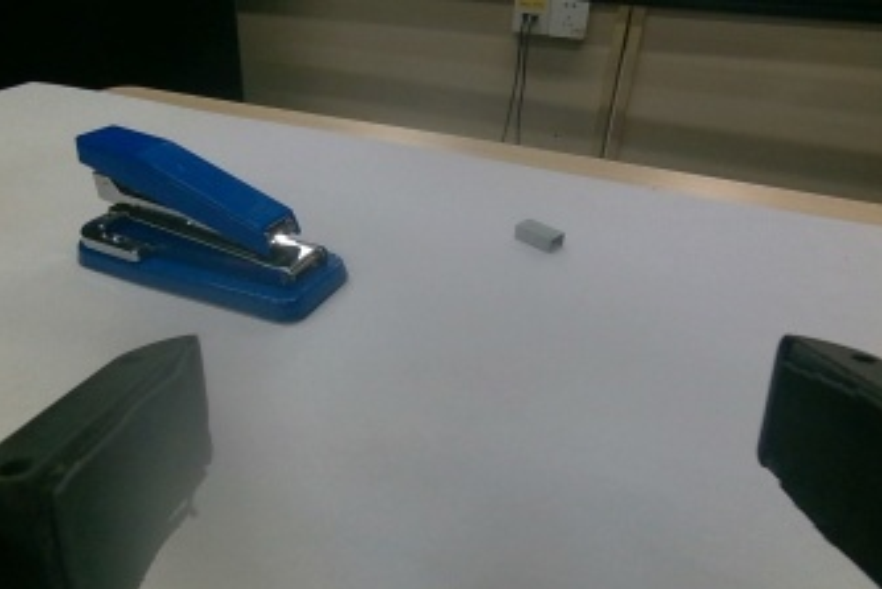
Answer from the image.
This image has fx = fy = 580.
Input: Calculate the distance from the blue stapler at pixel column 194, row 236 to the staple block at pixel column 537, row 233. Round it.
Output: ~17 cm
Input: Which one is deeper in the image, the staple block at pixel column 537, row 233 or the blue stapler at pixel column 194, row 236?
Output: the staple block
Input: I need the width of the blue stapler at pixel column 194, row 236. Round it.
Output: ~6 cm
